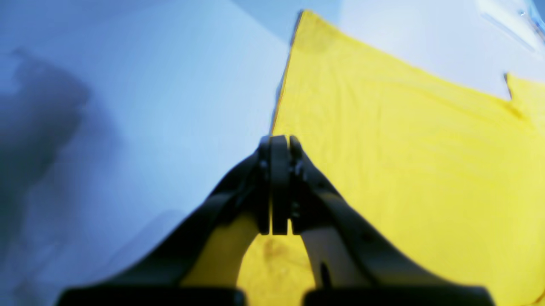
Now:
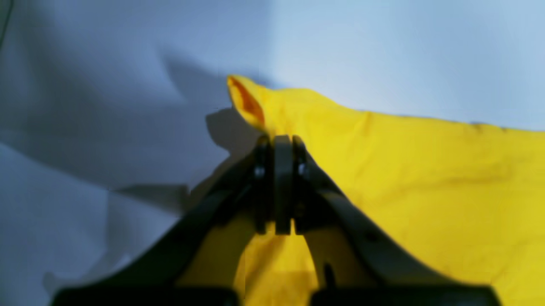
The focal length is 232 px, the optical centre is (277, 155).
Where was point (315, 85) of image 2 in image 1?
[358, 26]
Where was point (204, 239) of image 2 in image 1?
on the gripper
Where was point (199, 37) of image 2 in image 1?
out of view
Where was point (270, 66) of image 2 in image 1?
[340, 14]
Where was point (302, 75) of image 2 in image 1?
[353, 21]
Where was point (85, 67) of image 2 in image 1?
out of view
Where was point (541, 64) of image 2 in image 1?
[455, 51]
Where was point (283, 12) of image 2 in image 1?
out of view
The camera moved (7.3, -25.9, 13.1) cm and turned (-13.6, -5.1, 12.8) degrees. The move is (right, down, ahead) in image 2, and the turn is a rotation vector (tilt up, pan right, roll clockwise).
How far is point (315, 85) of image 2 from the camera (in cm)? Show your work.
In image 1: (358, 26)
Lens distortion: small
Corrected for the turn = (358, 26) rotated by (13.6, 5.1, -12.8) degrees = (356, -88)
Shift in y = -88 - 85 = -173 px
Pixels from centre = -88 - 155 = -243 px
Depth = (focal length * move down - pixels from centre * move ahead) / shift = (232 * (-25.9) - (-243) * 13.1) / (-173) = (-6008.8 - (-3183.3)) / (-173) = -2825.5 / (-173) = 16.3 cm
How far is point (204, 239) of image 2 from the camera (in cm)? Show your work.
In image 1: it moves with the camera, so can't triangulate
Depth ≈ 6.0 cm
